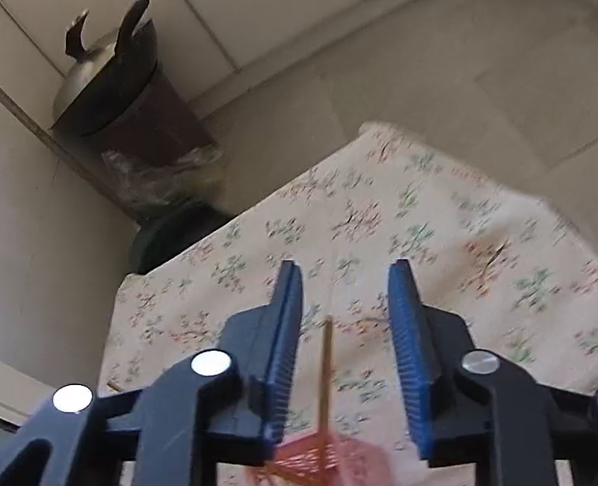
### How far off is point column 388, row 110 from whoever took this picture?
approx. 94.3 centimeters

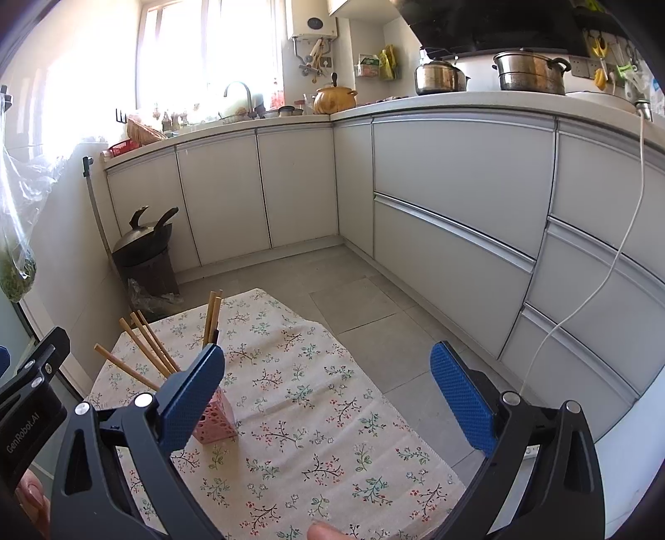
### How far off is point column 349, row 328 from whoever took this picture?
approx. 91.7 centimeters

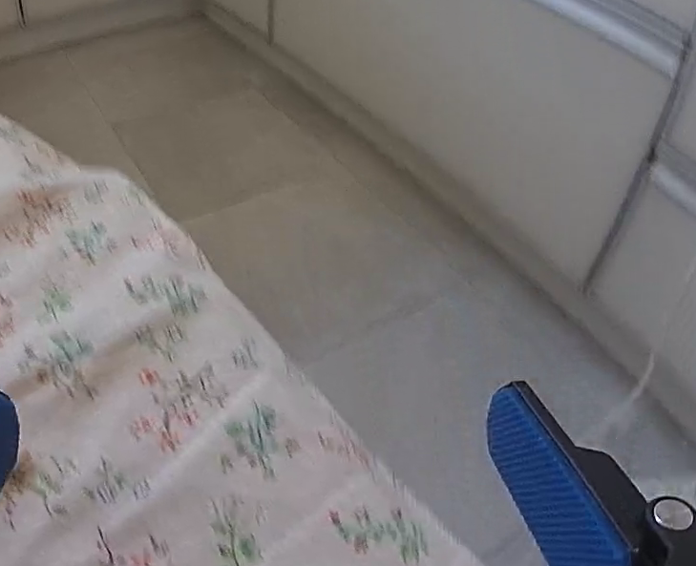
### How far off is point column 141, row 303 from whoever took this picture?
approx. 35.1 centimeters

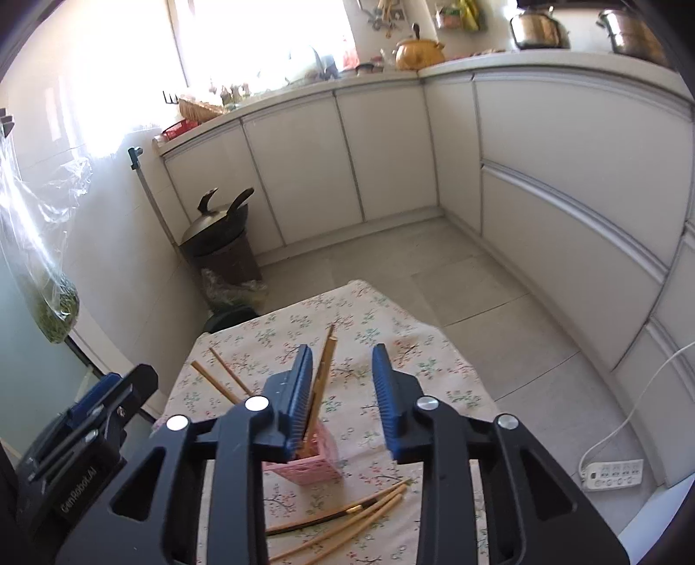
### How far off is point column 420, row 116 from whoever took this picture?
approx. 98.6 centimeters

